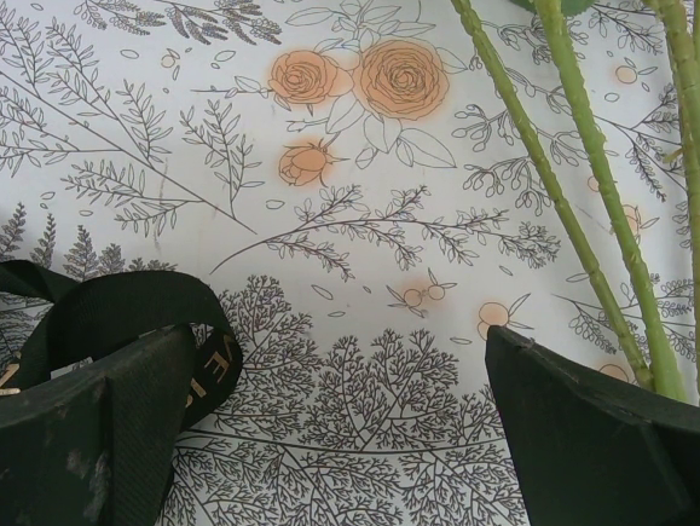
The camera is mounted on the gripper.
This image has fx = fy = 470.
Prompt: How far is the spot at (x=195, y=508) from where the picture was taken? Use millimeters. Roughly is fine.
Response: 152

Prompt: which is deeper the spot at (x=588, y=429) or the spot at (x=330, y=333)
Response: spot at (x=330, y=333)

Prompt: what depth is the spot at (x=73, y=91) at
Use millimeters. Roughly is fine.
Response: 191

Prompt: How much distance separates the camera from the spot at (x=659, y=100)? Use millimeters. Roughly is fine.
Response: 205

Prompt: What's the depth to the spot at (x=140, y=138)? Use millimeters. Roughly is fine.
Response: 187

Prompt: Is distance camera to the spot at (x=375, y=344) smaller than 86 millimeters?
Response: No.

